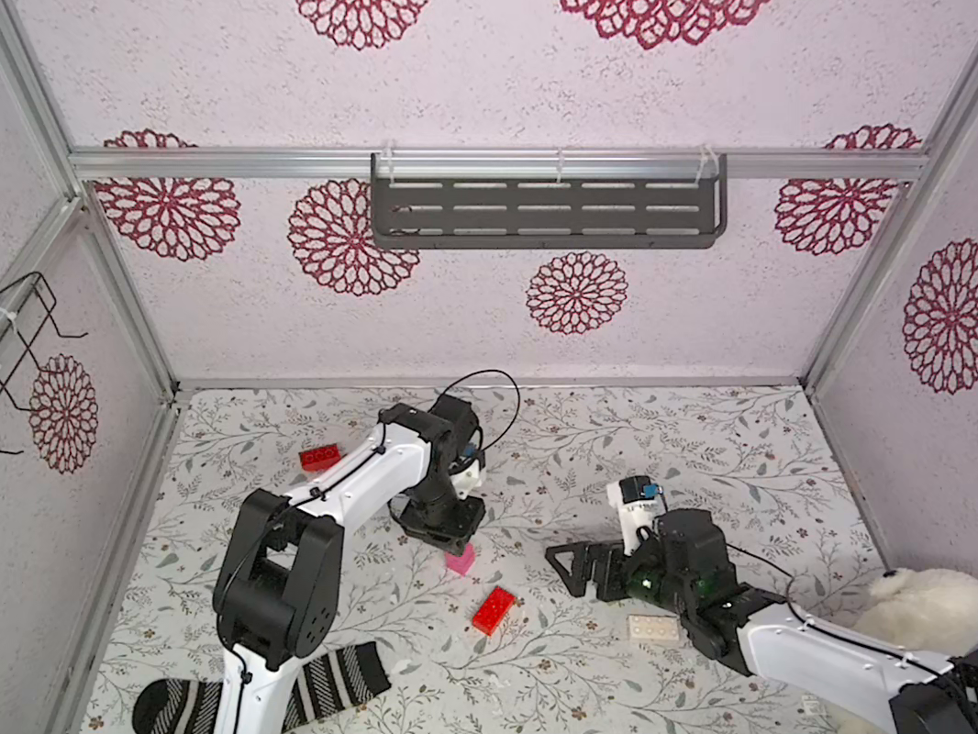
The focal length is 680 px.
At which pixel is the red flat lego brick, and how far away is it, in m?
(499, 604), 0.946 m
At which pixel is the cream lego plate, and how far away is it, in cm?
(638, 627), 92.4 cm
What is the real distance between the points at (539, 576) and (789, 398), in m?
0.59
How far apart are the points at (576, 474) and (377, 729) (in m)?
0.50
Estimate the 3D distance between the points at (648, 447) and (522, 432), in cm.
21.3
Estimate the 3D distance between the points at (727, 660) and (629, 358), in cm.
70.1
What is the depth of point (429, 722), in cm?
86.3
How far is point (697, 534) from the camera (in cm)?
68.8
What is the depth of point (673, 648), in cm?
92.0
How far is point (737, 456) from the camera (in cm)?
113.7
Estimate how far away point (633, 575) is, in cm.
78.2
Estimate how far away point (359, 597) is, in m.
0.97
